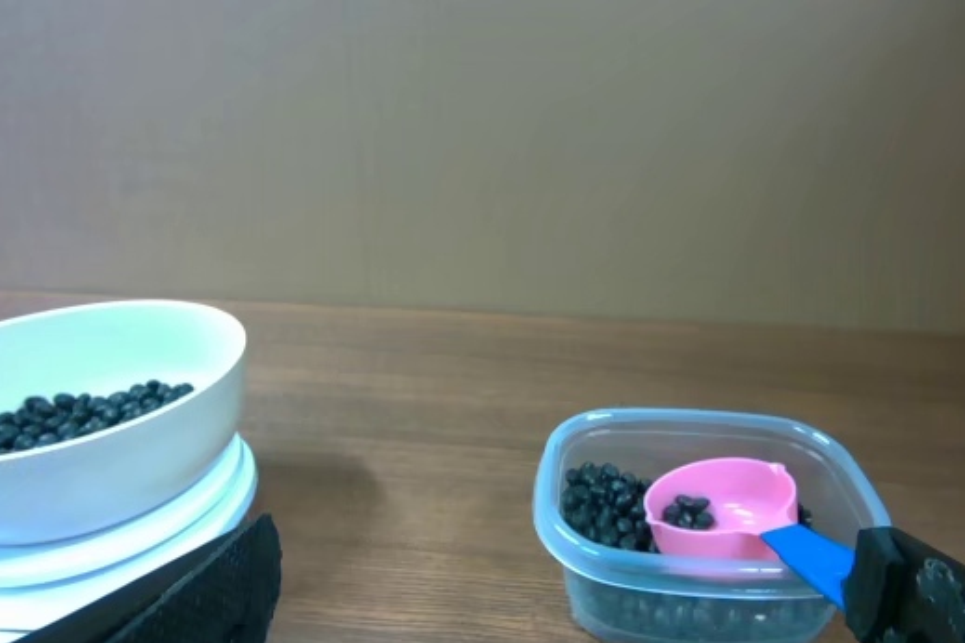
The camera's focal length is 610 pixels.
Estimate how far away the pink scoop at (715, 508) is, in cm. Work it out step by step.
Real size ≈ 7.3 cm
Edges: (646, 508), (796, 508)
Apparent size = 796 - 646 = 150 px
Depth = focal length × real size / apparent size = 610 × 7.3 / 150 = 29.7 cm
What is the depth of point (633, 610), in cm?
26.5
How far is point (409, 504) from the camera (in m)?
0.371
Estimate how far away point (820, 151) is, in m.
0.562
